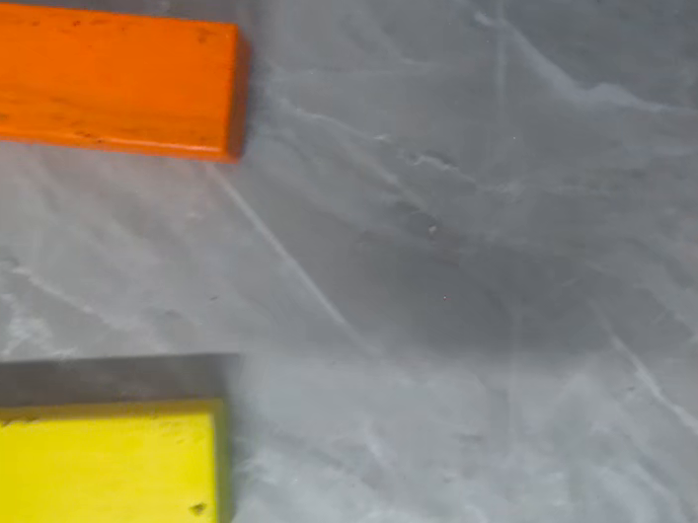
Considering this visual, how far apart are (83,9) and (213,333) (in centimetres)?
7.8

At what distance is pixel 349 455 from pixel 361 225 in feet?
0.175

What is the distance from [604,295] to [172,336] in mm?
108

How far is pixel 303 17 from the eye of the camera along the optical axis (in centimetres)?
16.8

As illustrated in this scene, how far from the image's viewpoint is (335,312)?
6.58 inches

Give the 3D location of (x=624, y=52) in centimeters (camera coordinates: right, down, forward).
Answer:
(6.8, -4.9, 16.1)

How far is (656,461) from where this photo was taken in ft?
0.526

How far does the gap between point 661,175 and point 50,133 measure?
14.7 centimetres

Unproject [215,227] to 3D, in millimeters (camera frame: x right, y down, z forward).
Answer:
(-34, -8, 170)

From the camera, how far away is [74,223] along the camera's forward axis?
0.566 ft

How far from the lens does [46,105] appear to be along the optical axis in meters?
0.158

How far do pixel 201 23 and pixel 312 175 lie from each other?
0.042 m

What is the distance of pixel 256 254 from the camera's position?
0.554 feet

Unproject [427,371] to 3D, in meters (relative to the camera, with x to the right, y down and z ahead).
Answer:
(0.020, 0.025, 0.165)

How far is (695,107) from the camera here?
15.9 centimetres

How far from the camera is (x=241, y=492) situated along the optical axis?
0.556 feet

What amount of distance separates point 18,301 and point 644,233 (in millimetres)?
158

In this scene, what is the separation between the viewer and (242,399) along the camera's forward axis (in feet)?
0.555
